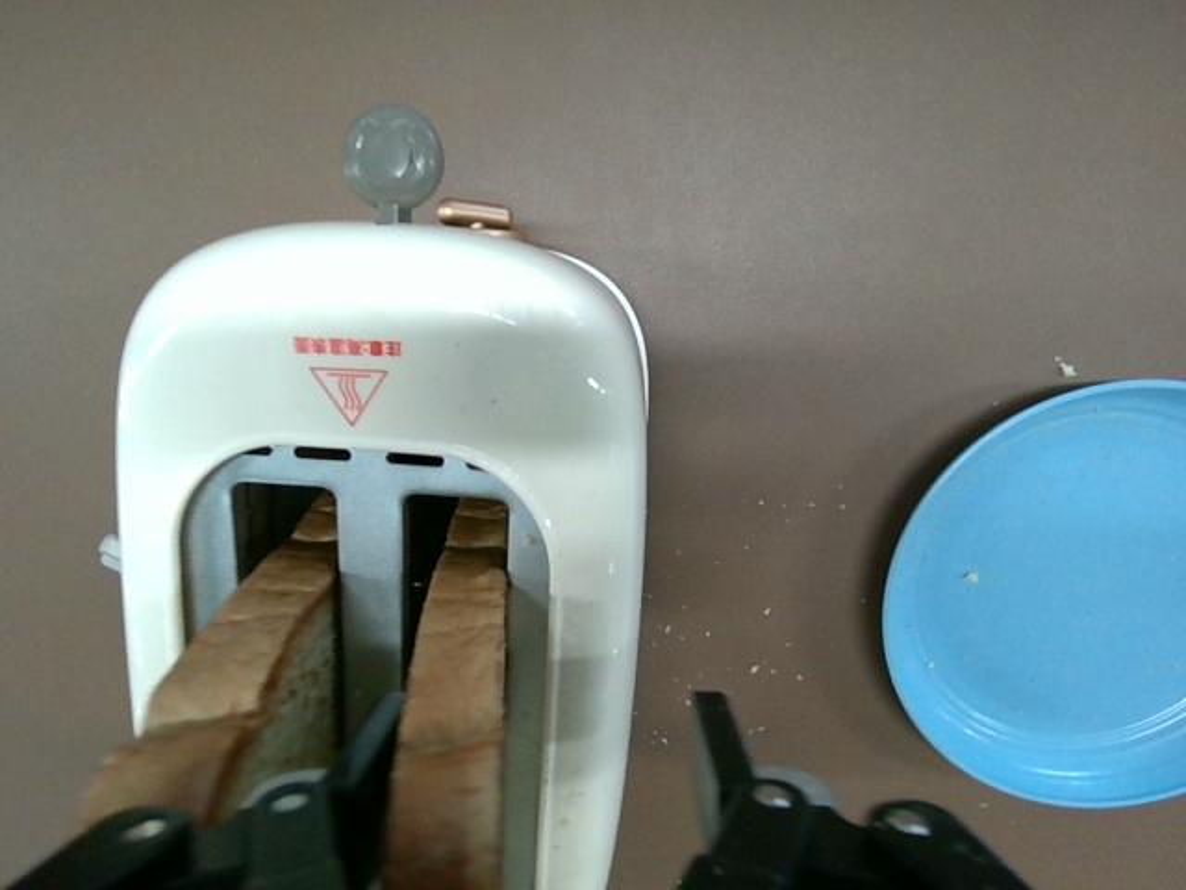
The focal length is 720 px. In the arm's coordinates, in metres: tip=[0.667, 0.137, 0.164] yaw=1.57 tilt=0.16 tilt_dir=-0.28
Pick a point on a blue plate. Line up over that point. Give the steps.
Blue plate: at (1049, 596)
Where the gripper would land: (558, 701)
Gap right in the image ~ 0.210 m
Gap up in the image ~ -0.045 m (measured in the arm's xy plane; from this camera angle, the point appears above the landing spot)
Image right, in the arm's axes = (cos(yaw), sin(yaw)) = (cos(1.57), sin(1.57)) = (0.001, 1.000)
Image up, in the arm's axes = (-sin(yaw), cos(yaw)) = (-1.000, 0.001)
Move = gap right * image right + gap up * image up = 0.210 * (0.001, 1.000) + (-0.045) * (-1.000, 0.001) = (0.045, 0.210) m
Target = tip + move = (0.667, 0.137) + (0.045, 0.210) = (0.712, 0.347) m
Length of the move = sqrt(0.045**2 + 0.210**2) = 0.215 m
Lined up before the move (within 0.02 m)? 0.215 >= 0.02, so no
